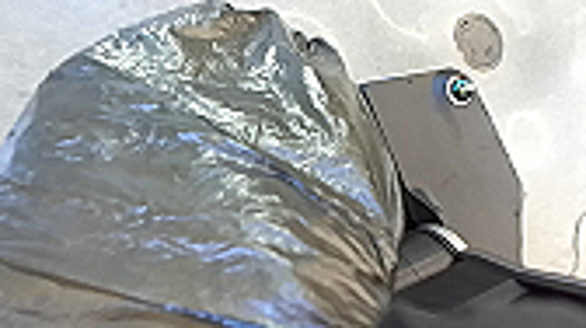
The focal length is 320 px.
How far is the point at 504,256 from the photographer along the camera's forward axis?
53.9 centimetres

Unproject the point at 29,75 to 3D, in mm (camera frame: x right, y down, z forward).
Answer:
(-548, -186, 657)

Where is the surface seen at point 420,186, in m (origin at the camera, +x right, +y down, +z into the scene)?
(0.207, 0.037, 0.513)

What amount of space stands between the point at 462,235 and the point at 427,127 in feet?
0.624

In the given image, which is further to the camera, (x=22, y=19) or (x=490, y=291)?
(x=22, y=19)

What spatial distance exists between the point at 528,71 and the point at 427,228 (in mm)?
978

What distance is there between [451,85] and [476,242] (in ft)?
0.906

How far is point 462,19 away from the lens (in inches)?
40.13

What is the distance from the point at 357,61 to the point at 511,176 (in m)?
0.479

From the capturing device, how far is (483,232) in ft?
1.770

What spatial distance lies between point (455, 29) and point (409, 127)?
66.8 centimetres

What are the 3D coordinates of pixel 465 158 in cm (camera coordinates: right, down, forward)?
(31.0, -1.0, 56.7)

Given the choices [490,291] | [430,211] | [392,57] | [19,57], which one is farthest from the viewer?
[392,57]

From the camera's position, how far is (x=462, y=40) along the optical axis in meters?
1.009

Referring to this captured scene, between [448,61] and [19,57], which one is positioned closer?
[19,57]

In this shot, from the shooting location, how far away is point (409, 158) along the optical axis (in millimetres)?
524

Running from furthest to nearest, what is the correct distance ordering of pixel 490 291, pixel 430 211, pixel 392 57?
pixel 392 57 → pixel 430 211 → pixel 490 291

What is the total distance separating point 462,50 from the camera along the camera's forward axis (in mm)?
1005

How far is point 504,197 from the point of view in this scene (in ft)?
1.906

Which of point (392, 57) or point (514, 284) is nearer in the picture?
point (514, 284)

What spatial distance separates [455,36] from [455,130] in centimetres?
59.6

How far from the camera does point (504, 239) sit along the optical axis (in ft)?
1.813

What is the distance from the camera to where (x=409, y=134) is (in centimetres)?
53.8
